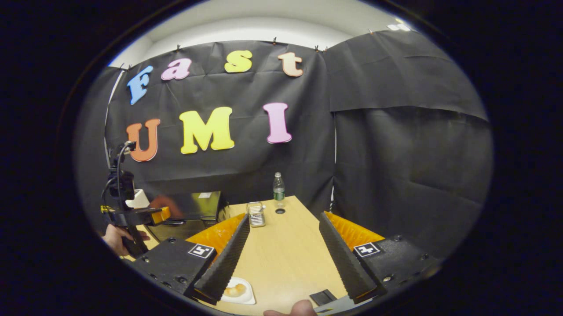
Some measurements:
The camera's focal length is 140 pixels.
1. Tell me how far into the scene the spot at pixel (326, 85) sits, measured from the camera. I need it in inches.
Roughly 40.1in.
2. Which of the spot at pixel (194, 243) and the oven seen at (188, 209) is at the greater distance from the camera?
My answer is the oven seen at (188, 209).
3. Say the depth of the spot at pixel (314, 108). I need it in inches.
About 40.3in from the camera.
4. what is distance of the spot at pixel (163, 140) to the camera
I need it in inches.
Estimated at 26.6in.
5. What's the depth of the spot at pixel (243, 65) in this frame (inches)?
Somewhere near 31.9in.
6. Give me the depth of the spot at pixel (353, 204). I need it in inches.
Depth: 37.2in.
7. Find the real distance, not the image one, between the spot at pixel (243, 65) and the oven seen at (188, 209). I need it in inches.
That's roughly 43.7in.
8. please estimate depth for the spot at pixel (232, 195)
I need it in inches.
I'd say 35.5in.
